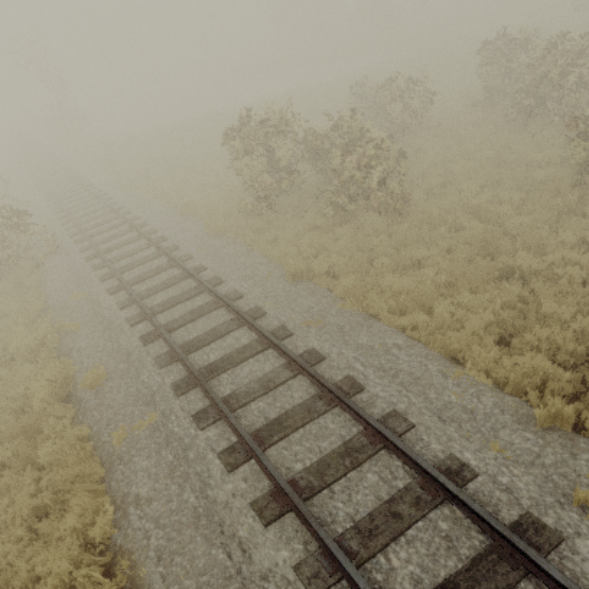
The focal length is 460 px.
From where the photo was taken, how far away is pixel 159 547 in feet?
17.9

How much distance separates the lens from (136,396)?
8425 mm

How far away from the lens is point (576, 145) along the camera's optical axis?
12.4 metres

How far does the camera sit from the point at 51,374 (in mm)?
9438

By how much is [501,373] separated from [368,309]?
2915 millimetres

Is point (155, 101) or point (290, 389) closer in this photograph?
point (290, 389)

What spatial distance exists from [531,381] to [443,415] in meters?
1.59

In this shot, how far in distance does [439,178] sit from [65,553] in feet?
43.5

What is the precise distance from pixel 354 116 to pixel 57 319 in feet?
33.8

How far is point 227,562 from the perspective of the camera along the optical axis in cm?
545

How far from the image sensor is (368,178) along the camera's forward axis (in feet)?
42.0

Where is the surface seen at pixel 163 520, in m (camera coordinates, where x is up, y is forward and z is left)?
(-3.13, 6.07, 1.81)

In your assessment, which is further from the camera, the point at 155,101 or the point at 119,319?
the point at 155,101

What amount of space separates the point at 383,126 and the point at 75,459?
1779 cm

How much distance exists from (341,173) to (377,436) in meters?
8.10

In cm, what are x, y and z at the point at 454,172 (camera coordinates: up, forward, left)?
(381, 1542, -494)

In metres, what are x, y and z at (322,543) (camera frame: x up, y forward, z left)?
(-2.89, 5.25, -0.31)

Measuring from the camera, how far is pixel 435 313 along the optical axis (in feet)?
29.4

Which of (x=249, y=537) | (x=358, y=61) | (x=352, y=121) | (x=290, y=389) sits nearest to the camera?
(x=249, y=537)

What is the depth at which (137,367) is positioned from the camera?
355 inches

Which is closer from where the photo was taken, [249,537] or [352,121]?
[249,537]

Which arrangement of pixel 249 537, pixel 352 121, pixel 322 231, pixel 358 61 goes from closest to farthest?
pixel 249 537
pixel 322 231
pixel 352 121
pixel 358 61
